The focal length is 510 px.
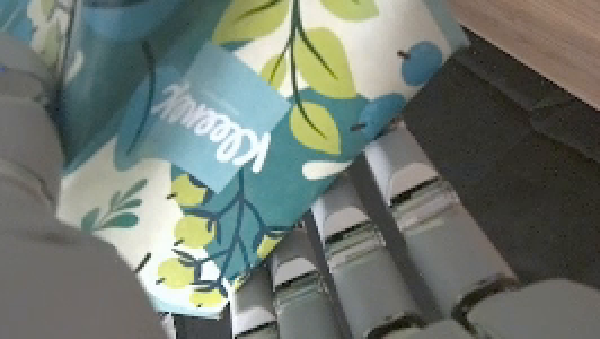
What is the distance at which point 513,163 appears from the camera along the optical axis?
720 mm

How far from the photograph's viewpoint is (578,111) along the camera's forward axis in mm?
688

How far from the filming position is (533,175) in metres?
0.688

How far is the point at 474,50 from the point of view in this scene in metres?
0.873

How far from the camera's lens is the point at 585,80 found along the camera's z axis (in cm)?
62.1

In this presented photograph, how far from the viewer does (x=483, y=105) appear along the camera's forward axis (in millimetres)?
806

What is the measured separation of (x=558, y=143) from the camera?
68.7 cm
